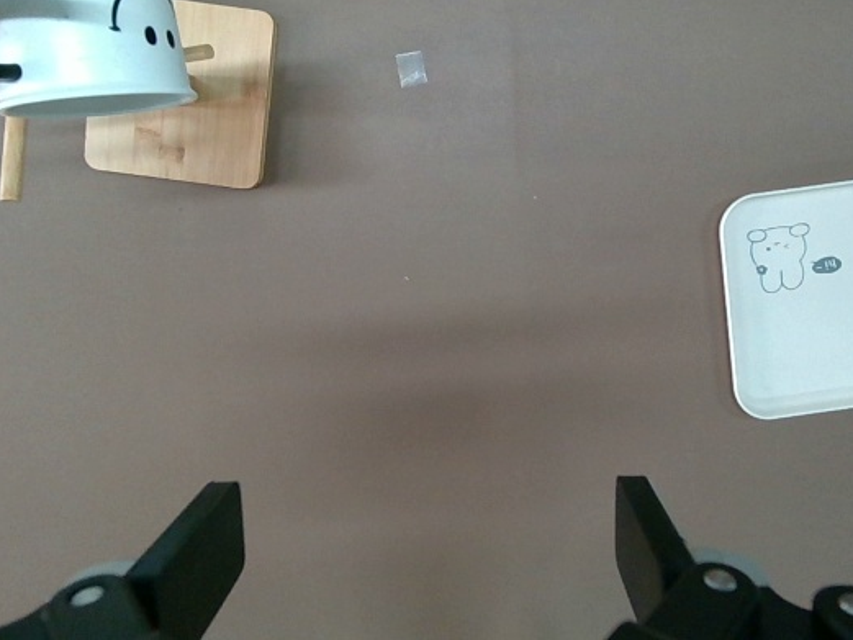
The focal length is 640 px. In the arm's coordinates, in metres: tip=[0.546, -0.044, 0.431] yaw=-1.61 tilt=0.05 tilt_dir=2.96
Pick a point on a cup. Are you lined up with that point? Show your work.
Cup: pixel (81, 33)
Where the gripper would land: (465, 259)
Offset right in the image ≈ -0.173 m
Offset up in the image ≈ 0.150 m
Image right, in the arm's axes = (cos(yaw), sin(yaw)) = (cos(-1.61), sin(-1.61)) = (-0.039, -0.999)
Image up, in the arm's axes = (-sin(yaw), cos(yaw)) = (0.999, -0.039)
Move = offset right * image right + offset up * image up = -0.173 * (-0.039, -0.999) + 0.150 * (0.999, -0.039) = (0.157, 0.167) m
New position = tip + move = (0.546, -0.044) + (0.157, 0.167) = (0.703, 0.123) m
Length of the move = sqrt(0.157^2 + 0.167^2) = 0.229 m
Lined up (within 0.02 m)? 0.229 >= 0.02, so no
